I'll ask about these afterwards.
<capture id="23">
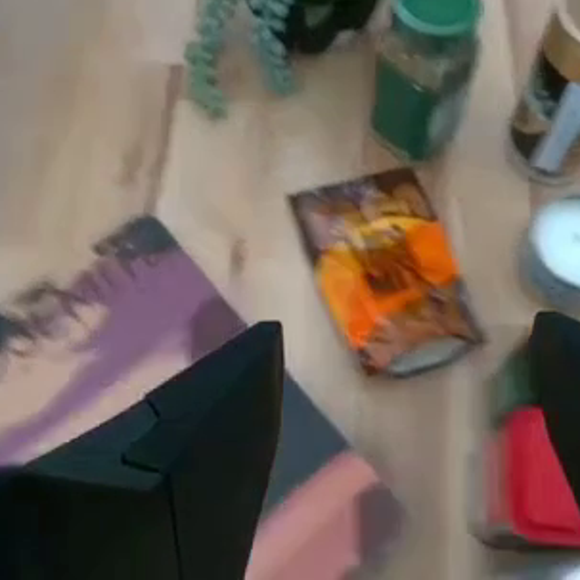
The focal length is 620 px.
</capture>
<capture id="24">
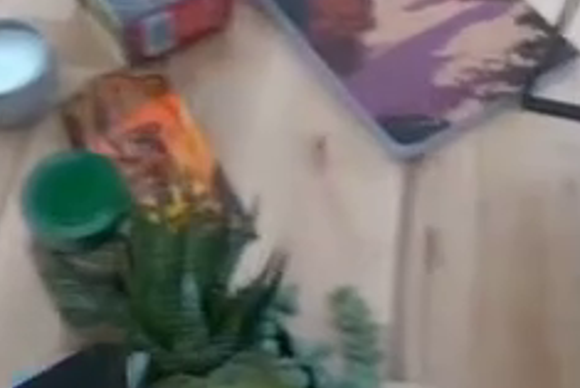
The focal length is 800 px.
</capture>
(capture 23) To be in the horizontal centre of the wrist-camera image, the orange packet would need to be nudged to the left.
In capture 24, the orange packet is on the left.
